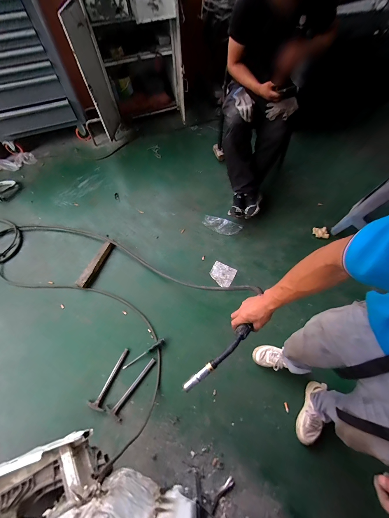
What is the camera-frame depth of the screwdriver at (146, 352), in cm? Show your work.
Edge pixels: (123, 369), (164, 339)
Physical size parallel to the image plane ≈ 27.6 cm
Size in pixels = √((164 − 123)² + (369 − 339)²) = 51 px
Focal length ≈ 220 px
Distance from the camera = focal length × physical size ÷ size in pixels = 220 × 27.6 ÷ 51 = 119.1 cm
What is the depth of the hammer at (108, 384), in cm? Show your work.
Edge pixels: (129, 351), (90, 407)
Physical size parallel to the image plane ≈ 36.5 cm
Size in pixels = √((129 − 90)² + (407 − 351)²) = 68 px
Distance from the camera = focal length × physical size ÷ size in pixels = 220 × 36.5 ÷ 68 = 118.1 cm
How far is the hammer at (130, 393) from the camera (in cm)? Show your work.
Edge pixels: (153, 358), (116, 419)
Physical size parallel to the image plane ≈ 37.2 cm
Size in pixels = √((153 − 116)² + (419 − 358)²) = 71 px
Distance from the camera = focal length × physical size ÷ size in pixels = 220 × 37.2 ÷ 71 = 115.3 cm
